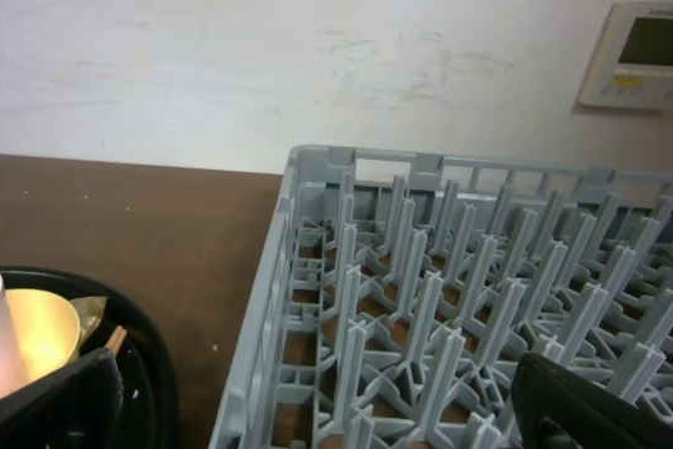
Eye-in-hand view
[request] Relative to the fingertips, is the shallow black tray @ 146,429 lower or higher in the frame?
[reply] lower
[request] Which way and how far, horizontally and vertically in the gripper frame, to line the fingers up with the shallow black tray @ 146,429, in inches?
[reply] 4.1 to the left, 6.0 down
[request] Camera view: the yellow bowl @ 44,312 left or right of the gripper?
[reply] left
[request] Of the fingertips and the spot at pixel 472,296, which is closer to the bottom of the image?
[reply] the fingertips
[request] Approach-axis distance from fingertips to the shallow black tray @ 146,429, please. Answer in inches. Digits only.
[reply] 4.1
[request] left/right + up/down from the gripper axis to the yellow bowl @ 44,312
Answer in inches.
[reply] 7.4 to the left, 4.0 down
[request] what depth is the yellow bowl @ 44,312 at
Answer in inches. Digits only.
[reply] 11.1
